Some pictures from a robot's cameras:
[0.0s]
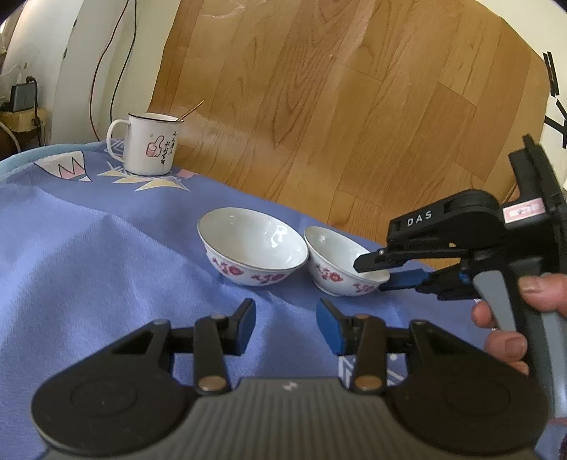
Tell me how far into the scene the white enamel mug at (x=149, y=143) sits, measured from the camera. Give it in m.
0.311 m

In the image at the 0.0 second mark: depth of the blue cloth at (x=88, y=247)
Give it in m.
0.160 m

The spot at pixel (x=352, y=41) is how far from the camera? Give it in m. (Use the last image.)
0.335 m

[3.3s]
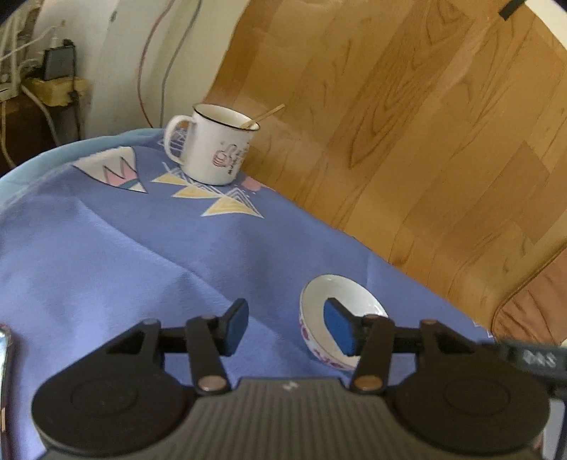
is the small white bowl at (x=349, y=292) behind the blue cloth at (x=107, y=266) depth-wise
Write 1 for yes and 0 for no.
1

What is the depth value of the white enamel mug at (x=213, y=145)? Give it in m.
0.285 m

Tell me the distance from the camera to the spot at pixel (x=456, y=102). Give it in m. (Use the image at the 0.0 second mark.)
0.346 m

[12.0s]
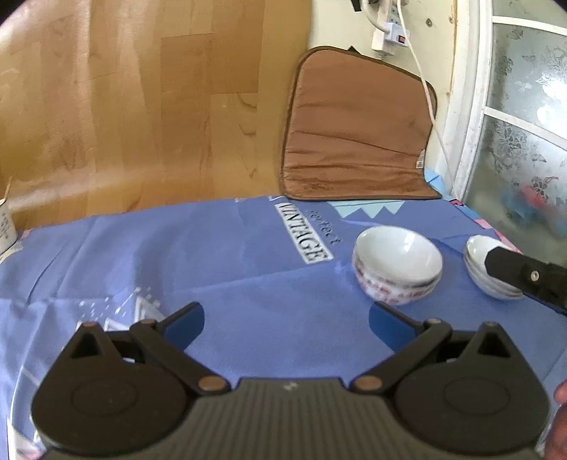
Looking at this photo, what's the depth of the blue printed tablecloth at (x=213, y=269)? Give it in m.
0.288 m

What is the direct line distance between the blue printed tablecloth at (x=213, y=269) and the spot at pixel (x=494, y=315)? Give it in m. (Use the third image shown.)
0.340 m

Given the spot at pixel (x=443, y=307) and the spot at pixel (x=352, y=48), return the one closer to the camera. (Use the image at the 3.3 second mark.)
the spot at pixel (x=352, y=48)

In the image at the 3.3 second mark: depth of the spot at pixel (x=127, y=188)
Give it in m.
0.239 m

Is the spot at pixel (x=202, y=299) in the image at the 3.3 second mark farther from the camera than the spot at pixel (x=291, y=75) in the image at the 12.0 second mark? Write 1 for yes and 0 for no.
0

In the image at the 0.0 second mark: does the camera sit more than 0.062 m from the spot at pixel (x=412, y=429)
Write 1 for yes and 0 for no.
0

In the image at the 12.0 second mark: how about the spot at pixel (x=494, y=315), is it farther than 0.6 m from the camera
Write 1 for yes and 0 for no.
0

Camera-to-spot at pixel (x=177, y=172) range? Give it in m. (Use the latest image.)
0.458 m

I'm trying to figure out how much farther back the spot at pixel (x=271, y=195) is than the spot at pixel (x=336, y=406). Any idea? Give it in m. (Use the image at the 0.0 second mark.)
0.375 m

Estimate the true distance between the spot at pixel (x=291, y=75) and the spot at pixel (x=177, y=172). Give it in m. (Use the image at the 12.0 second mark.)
0.283 m

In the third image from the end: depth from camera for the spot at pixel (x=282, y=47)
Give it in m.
0.356 m

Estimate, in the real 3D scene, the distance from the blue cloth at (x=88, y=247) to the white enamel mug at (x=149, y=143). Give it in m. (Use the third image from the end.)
0.211 m

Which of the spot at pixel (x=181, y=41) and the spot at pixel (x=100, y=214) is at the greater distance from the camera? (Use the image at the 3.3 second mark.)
the spot at pixel (x=181, y=41)

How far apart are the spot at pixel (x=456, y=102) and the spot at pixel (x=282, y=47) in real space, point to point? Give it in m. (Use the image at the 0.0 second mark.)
0.314 m

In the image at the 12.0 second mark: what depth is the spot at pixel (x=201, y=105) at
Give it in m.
0.410 m

